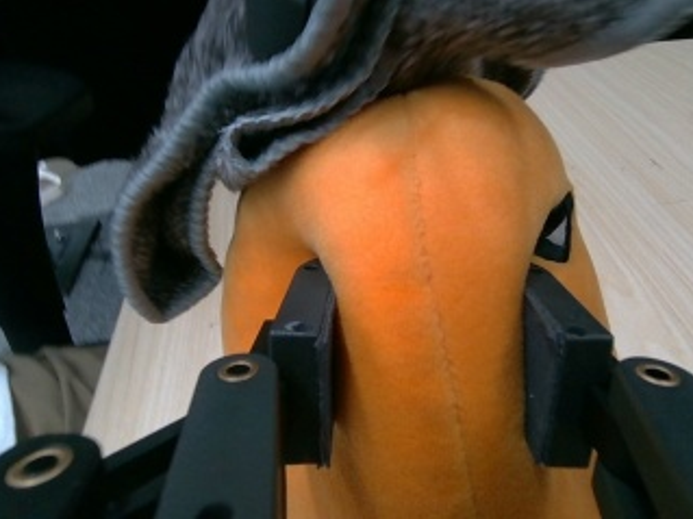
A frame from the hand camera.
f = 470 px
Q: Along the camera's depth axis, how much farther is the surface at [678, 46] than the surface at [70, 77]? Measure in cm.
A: That's about 13.1 centimeters.
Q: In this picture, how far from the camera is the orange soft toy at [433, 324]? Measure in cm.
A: I'd estimate 7.5 centimeters.
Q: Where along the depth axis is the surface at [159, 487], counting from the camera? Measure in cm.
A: About 6.3 centimeters from the camera.
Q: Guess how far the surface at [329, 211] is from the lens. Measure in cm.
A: 7.9 centimeters from the camera.
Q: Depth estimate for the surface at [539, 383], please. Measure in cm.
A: Around 7.4 centimeters.
